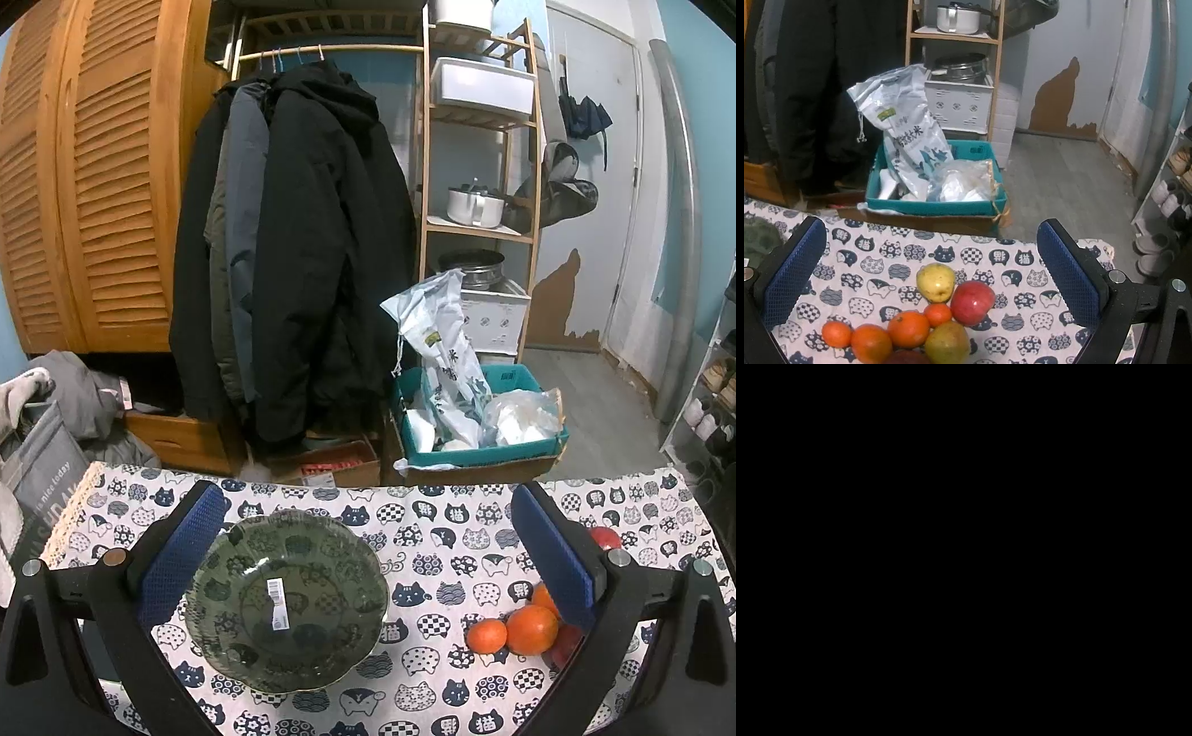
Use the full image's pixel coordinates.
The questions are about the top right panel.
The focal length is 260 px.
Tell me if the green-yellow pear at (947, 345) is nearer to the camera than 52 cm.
Yes
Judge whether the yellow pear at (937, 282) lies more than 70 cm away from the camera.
No
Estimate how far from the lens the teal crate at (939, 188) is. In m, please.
0.662
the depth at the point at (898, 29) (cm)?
72.6
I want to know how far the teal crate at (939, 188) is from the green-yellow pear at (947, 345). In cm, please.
42.1
